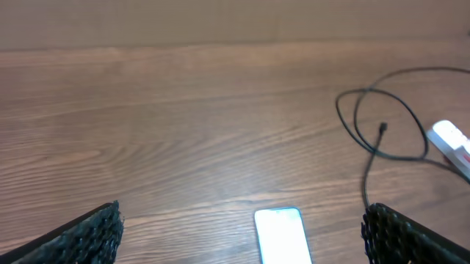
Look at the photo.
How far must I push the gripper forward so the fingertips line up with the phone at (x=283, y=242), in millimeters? About 183 millimeters.
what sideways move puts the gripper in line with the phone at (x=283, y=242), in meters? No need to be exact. Maybe 0.07 meters to the right.
